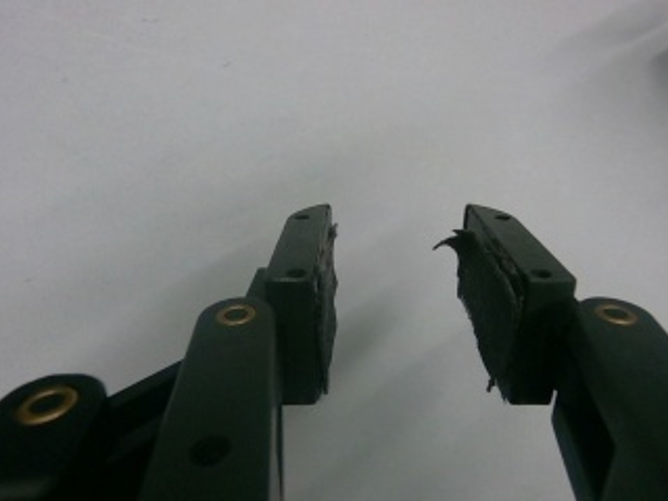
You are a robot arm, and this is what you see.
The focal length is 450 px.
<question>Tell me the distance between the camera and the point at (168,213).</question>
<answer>I'd estimate 14.6 centimetres.</answer>
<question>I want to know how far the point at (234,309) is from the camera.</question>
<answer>The point at (234,309) sits about 7.8 centimetres away.</answer>
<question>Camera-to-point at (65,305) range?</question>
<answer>I'd say 13.1 centimetres.</answer>
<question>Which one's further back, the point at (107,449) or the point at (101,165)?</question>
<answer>Farther: the point at (101,165)</answer>
